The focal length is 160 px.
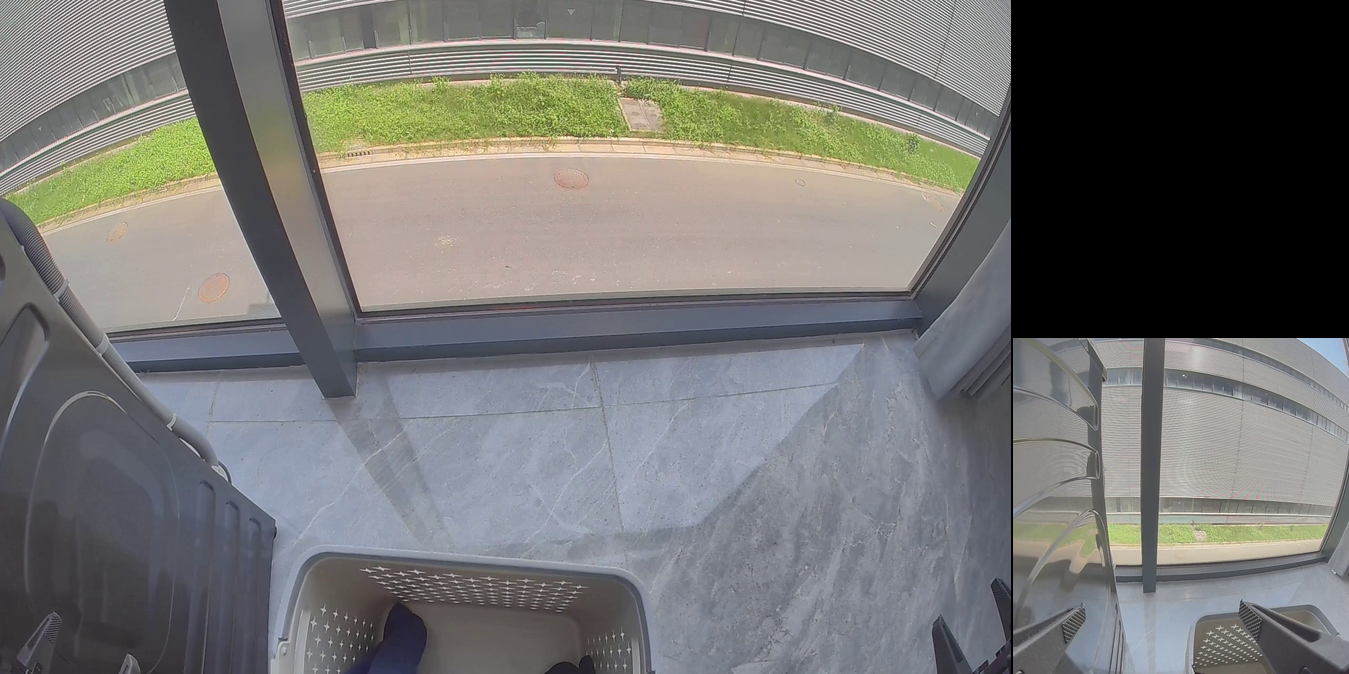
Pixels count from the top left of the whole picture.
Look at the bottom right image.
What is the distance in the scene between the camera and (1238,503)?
883 millimetres

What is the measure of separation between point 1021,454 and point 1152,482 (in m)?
0.507

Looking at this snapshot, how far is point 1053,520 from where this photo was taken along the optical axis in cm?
12.3

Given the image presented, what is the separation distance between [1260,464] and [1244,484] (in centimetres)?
13.3

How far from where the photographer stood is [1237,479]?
0.833 meters

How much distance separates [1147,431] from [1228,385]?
0.470 m

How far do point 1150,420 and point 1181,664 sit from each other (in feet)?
2.812

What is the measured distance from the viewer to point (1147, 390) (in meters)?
0.487

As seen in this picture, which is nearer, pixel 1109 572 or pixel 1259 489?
pixel 1109 572

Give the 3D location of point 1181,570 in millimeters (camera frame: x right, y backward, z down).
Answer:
(9, -883, 360)

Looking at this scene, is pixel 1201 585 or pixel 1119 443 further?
pixel 1201 585

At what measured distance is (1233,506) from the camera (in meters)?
0.881

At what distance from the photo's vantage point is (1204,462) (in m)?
0.770

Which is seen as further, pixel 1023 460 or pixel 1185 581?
pixel 1185 581

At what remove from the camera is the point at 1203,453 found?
75.6cm

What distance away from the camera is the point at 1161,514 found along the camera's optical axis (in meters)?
0.811

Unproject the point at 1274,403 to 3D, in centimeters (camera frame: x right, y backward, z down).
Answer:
(48.7, -73.2, -53.1)
